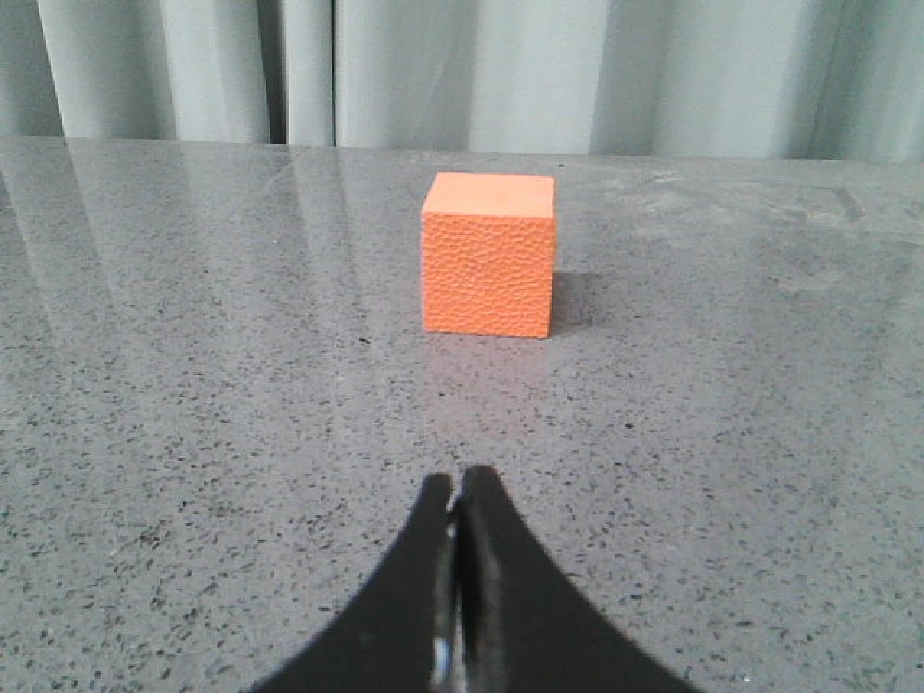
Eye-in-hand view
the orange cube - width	0.058 m.
